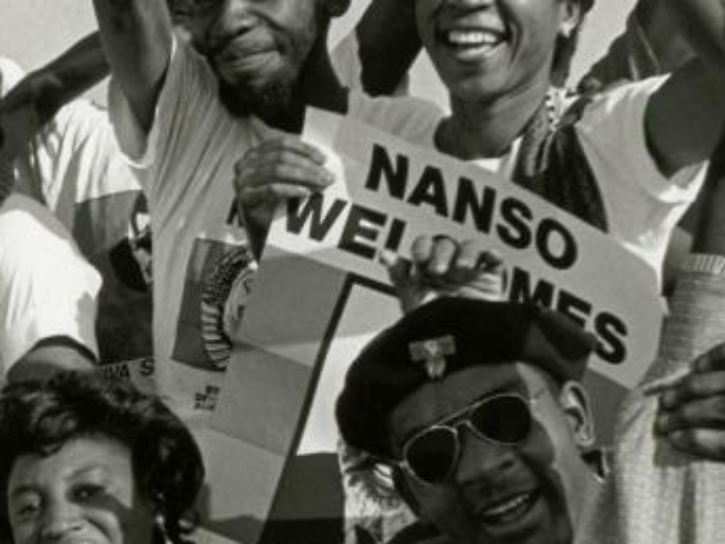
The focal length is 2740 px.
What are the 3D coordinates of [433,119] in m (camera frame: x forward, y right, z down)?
(4.38, 0.11, -0.24)

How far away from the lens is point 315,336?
4.08m

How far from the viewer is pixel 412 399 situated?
3.66 m

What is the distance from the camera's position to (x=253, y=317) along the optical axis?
4.08 meters

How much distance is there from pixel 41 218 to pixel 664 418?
5.81 ft

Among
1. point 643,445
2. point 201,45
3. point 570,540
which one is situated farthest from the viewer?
point 201,45

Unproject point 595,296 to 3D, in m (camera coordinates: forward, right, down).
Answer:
(3.81, 0.32, 0.03)

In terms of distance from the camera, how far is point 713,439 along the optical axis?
9.56 feet

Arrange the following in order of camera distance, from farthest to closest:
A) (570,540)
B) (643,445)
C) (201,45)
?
(201,45) > (570,540) > (643,445)

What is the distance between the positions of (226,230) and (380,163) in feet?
1.27

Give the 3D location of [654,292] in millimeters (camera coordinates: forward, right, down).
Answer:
(3812, 396, 28)

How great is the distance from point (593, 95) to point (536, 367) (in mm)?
609

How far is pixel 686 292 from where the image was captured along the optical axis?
3.02 meters

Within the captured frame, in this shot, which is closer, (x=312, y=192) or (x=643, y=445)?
(x=643, y=445)

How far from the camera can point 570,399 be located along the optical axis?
3734mm

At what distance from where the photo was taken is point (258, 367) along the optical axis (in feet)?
13.5

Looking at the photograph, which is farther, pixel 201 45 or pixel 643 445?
pixel 201 45

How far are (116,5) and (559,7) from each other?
750 mm

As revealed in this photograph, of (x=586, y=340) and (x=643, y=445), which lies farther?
(x=586, y=340)

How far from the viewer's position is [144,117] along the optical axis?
449cm

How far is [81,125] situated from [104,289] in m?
0.34

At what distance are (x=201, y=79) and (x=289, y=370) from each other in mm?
566

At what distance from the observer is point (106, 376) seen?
4.25 meters
